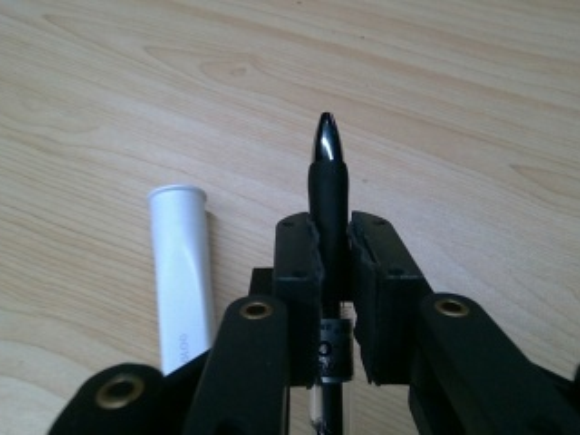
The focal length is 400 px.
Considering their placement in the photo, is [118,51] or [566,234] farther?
[118,51]

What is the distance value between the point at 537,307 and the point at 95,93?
0.25m

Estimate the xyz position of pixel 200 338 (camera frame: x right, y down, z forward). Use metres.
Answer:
(-0.034, 0.046, 0.151)

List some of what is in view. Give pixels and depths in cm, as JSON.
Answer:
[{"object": "black pen", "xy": [328, 178], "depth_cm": 9.7}]

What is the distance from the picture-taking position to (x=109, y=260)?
0.19 m

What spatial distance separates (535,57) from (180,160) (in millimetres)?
211

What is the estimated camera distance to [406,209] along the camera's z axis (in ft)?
0.62

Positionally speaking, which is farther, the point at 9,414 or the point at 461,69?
the point at 461,69

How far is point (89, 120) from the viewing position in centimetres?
21.9

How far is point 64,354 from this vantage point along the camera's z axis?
17.0 cm

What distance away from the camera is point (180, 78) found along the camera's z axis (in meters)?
0.23

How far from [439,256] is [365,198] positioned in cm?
4.4

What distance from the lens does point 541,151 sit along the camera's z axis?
0.654 ft

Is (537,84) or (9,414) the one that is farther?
(537,84)

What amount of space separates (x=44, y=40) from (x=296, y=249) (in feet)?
0.82

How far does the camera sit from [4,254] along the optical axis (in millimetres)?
189

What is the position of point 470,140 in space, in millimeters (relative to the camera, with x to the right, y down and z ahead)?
(94, -40, 203)

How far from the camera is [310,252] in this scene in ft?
0.28
